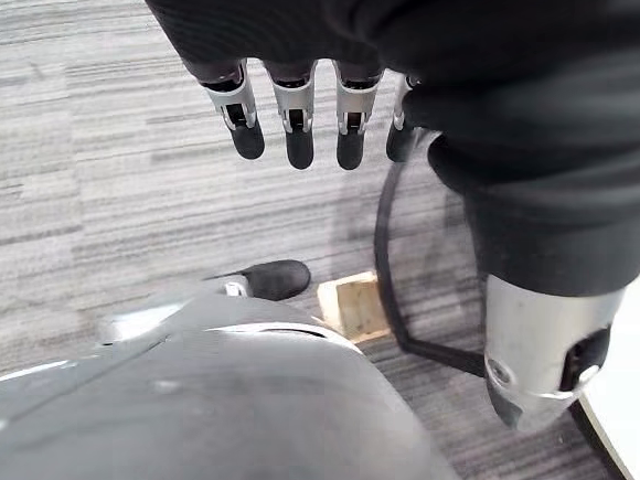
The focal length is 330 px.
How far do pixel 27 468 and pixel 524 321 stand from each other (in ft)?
0.35

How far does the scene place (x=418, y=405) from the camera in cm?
51.0

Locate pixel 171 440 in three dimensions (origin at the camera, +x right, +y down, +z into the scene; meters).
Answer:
(-0.033, 0.045, 0.075)

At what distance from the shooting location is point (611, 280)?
62mm

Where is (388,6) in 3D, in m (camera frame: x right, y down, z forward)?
(0.011, -0.038, 0.054)

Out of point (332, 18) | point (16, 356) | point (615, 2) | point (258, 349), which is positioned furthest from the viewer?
point (16, 356)

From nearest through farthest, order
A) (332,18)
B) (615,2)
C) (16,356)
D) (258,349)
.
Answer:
(615,2), (332,18), (258,349), (16,356)

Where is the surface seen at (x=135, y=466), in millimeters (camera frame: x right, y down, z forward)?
(-37, 46, 68)

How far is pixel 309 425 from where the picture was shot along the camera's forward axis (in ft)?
0.28

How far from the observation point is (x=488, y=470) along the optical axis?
0.50 meters

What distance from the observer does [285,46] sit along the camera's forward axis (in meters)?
0.08

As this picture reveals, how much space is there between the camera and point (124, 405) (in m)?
0.09

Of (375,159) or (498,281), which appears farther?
(375,159)

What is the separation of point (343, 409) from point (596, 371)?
0.230ft

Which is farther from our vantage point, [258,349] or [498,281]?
[258,349]

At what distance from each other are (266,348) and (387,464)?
55 mm

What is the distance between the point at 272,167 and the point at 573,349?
512 millimetres

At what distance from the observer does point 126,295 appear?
0.49 meters

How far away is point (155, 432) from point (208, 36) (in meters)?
0.09

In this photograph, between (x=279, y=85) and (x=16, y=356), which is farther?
(x=16, y=356)

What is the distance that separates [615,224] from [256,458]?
8.4 centimetres

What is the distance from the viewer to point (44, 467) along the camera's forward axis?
67 mm

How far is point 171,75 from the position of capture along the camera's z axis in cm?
57.5
